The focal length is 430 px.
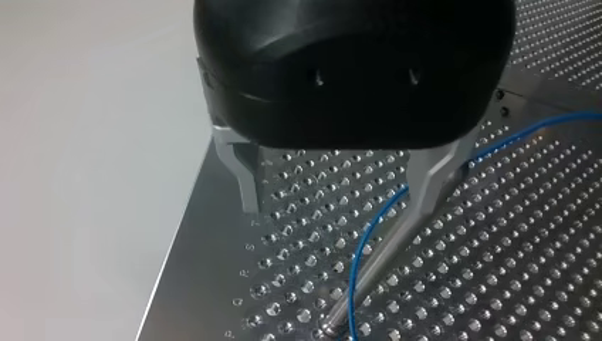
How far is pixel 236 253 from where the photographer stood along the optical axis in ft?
0.954

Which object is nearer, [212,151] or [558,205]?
[212,151]

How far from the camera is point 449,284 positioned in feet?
1.042

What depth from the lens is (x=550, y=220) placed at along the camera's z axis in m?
0.387

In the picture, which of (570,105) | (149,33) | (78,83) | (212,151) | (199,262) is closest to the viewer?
(199,262)

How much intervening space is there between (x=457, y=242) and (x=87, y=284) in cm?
26.6

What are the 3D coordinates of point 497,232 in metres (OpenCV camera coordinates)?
(0.160, 0.040, 0.362)

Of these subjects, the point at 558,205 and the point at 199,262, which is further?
the point at 558,205

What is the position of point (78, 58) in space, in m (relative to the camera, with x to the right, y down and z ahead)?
(-0.201, -0.111, 0.384)

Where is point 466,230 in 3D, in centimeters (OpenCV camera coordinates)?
(13.1, 3.8, 35.4)

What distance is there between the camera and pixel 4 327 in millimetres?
235

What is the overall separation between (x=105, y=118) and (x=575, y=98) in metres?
0.529

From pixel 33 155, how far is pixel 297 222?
7.60 inches

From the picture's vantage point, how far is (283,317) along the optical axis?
0.893 ft

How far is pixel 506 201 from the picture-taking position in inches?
15.29

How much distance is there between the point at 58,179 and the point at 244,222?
0.429ft

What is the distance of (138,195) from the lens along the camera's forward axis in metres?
0.306

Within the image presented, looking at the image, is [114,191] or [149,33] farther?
[149,33]

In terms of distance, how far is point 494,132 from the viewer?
447mm

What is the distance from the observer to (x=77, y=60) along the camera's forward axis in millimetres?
382

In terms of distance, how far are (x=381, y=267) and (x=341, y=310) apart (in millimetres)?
61

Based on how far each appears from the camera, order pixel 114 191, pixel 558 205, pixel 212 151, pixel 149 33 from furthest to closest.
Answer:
pixel 149 33, pixel 558 205, pixel 212 151, pixel 114 191

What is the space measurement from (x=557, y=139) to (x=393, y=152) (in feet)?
0.681
